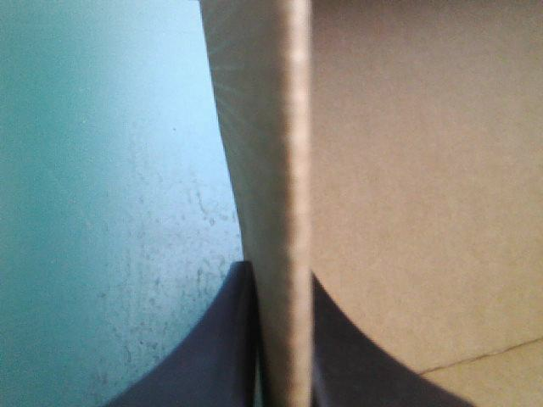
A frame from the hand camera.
What depth does the camera see pixel (109, 232) at?
around 334 mm
Say which is nearer to the lens: pixel (176, 225) or pixel (137, 373).
pixel (137, 373)
What's the z-distance of pixel (36, 183) from the camera?
around 341 mm
Which is at less depth: pixel (146, 192) or pixel (328, 337)?
pixel (328, 337)
Give the depth of pixel (13, 253) relative to the camera.
around 311 mm
Can you measure pixel (146, 192) to pixel (36, 183)?
around 84 mm
